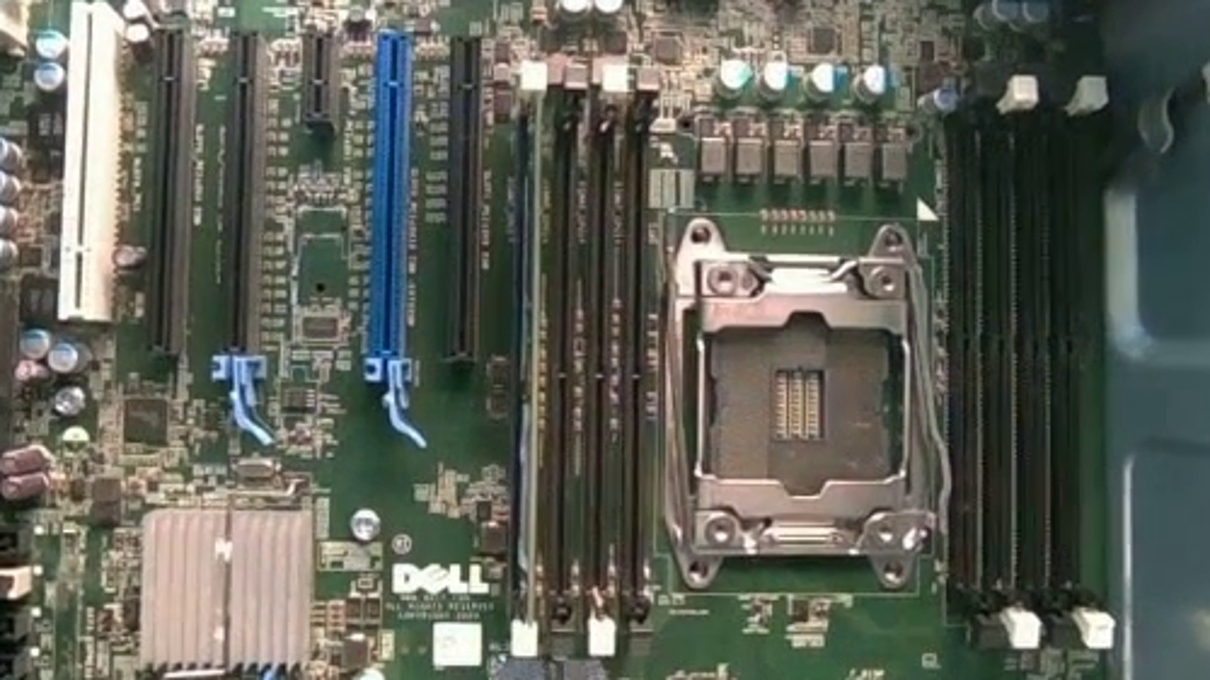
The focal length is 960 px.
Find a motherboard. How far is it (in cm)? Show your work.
Position in the image: (582, 277)
Edges: (20, 385), (1097, 363)
Size in the image = √((1097 - 20)² + (385 - 363)²) = 1077 px
Actual size ≈ 30.7 cm
Depth = focal length × actual size / size in the image = 960 × 30.7 / 1077 = 27.4 cm
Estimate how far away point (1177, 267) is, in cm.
25.4
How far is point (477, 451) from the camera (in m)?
0.269
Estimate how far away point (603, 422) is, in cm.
26.7
